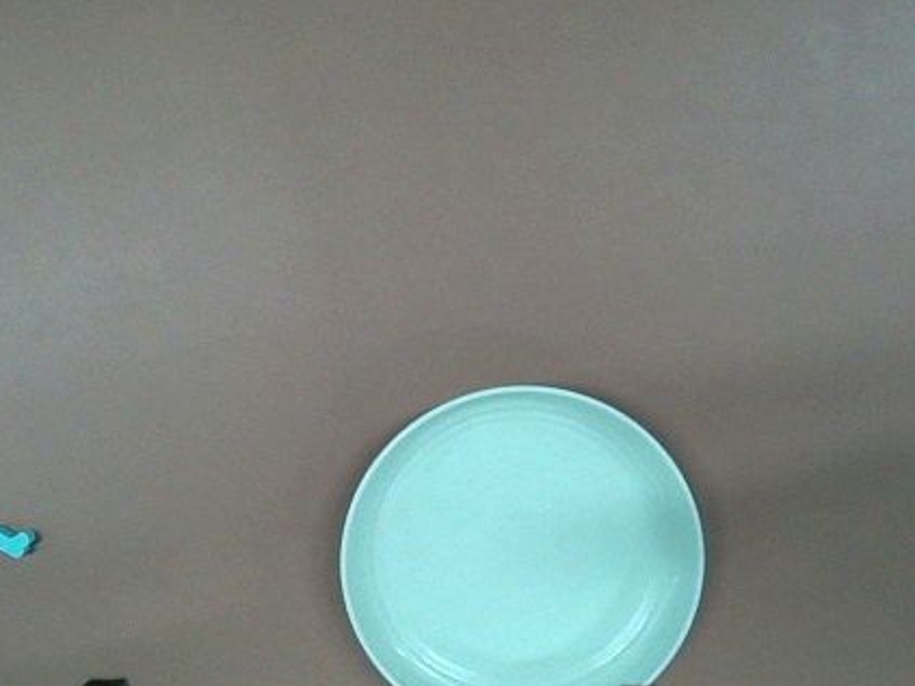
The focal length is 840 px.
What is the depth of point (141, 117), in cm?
45.1
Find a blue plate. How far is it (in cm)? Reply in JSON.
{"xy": [522, 542], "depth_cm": 47.3}
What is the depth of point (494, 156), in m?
0.45
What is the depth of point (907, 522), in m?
0.47
